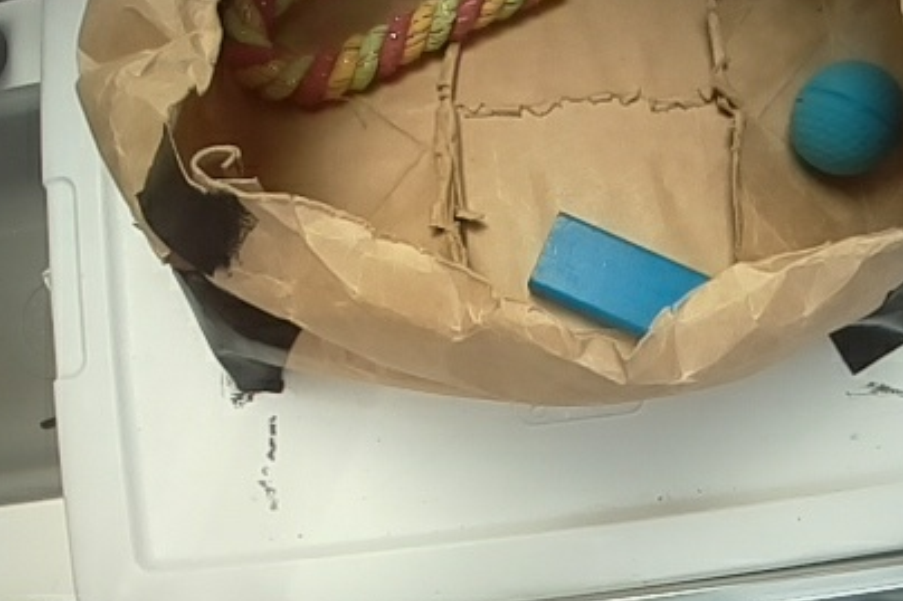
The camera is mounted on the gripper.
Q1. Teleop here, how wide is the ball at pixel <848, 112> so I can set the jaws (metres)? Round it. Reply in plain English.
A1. Width-wise, the ball at pixel <848, 112> comes in at 0.04 metres.

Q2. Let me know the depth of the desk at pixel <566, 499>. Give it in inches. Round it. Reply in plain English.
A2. The desk at pixel <566, 499> is at a depth of 11 inches.

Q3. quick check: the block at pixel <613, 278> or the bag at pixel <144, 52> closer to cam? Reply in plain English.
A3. Between the block at pixel <613, 278> and the bag at pixel <144, 52>, the one closer to the camera is the bag.

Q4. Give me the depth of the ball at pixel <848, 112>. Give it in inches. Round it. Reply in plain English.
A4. The ball at pixel <848, 112> is at a depth of 10 inches.

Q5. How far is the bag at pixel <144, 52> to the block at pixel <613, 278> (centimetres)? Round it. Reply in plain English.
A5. The 3D distance between the bag at pixel <144, 52> and the block at pixel <613, 278> comes to 16 centimetres.

